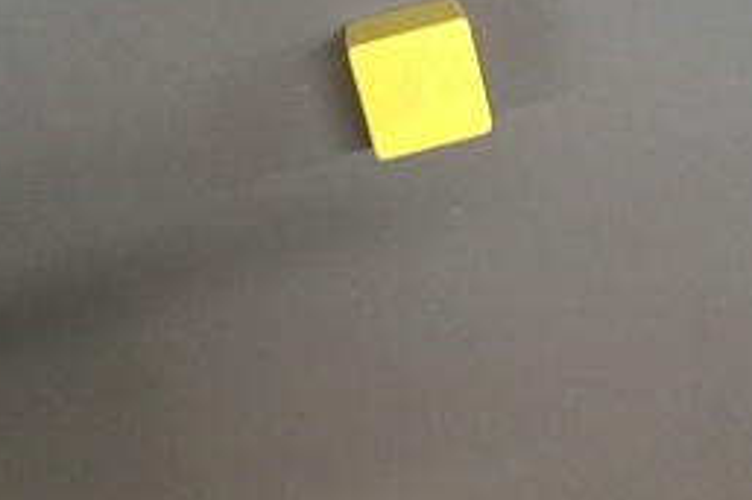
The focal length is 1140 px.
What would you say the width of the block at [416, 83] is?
I'd estimate 0.052 metres.
